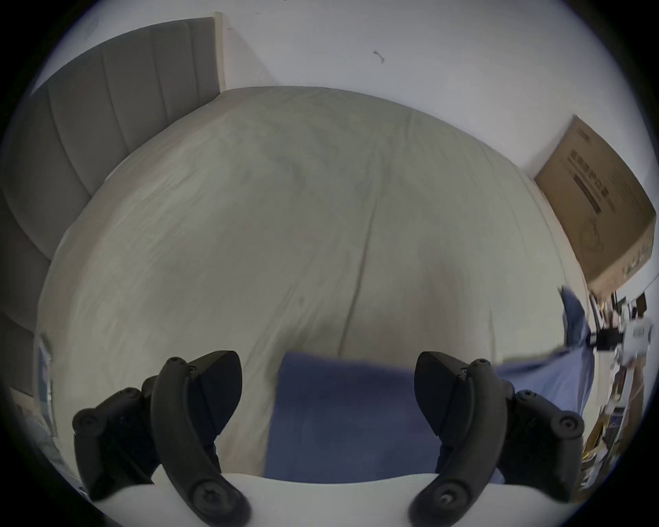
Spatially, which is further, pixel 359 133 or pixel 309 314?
pixel 359 133

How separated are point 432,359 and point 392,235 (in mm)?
125

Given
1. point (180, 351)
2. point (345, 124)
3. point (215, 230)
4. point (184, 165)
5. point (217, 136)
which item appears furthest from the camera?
point (345, 124)

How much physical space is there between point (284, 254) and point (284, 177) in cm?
10.5

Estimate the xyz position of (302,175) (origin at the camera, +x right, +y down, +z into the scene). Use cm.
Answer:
(-3.1, -10.4, 21.0)

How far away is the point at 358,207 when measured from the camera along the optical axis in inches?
7.66

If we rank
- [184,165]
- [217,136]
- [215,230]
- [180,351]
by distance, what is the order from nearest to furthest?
[180,351]
[215,230]
[184,165]
[217,136]

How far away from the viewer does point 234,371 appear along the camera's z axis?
8.3cm

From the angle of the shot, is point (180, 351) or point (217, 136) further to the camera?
point (217, 136)

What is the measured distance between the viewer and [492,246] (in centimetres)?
20.3

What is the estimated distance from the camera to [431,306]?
150mm

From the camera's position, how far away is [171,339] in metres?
0.11

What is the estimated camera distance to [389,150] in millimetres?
274

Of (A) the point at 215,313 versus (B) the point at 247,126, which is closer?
(A) the point at 215,313

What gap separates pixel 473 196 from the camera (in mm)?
255

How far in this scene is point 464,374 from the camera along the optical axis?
59mm

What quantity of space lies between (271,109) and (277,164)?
26.0 cm

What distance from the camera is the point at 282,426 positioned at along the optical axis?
9.3 centimetres

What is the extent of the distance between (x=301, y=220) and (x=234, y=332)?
0.366ft

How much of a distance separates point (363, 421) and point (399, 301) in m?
0.10

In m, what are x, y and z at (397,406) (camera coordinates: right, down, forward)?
(0.048, 0.099, 0.108)

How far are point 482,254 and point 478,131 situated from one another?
2.400ft

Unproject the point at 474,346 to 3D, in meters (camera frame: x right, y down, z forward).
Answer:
(0.131, 0.074, 0.135)
